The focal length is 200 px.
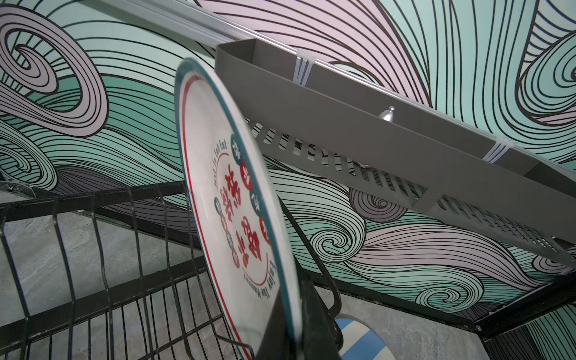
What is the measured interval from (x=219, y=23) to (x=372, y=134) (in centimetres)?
21.9

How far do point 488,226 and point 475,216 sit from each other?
1.8 cm

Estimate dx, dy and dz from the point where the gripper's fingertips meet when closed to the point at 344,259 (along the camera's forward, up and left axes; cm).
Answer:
(38.7, -13.2, -11.5)

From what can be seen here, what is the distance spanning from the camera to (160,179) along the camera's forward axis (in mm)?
403

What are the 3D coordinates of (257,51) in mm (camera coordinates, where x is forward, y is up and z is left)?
(233, 136, 44)

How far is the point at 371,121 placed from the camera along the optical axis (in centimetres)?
14.3

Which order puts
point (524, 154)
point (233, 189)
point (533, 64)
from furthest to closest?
point (524, 154), point (533, 64), point (233, 189)

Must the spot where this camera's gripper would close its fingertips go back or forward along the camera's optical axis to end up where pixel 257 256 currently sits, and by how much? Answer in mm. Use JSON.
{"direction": "forward", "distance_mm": 33}

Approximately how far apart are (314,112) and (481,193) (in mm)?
151

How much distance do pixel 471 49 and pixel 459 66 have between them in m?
0.018

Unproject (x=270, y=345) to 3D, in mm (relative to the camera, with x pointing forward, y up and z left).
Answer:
(59, -46, 7)

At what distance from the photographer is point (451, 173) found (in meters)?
0.159

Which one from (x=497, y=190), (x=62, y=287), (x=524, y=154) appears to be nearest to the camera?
(x=497, y=190)

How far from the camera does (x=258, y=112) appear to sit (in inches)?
5.85

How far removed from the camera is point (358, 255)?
470 mm

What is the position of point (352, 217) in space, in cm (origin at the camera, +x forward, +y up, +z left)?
(41.4, -7.6, -11.6)

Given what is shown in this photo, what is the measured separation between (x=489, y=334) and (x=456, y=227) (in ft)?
1.205

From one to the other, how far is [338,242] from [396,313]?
212 mm

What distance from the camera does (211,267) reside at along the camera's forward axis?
0.652 feet

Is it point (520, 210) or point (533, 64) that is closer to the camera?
point (520, 210)

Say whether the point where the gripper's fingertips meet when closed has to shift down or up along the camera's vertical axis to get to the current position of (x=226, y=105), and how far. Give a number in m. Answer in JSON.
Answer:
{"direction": "up", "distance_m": 0.075}

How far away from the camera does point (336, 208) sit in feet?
1.332

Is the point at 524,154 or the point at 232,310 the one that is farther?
the point at 524,154

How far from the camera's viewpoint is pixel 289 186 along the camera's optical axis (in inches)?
15.28

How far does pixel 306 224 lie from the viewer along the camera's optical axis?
43.6 cm

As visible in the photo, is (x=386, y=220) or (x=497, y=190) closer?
(x=497, y=190)

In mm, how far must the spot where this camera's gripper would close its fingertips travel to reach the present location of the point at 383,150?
114
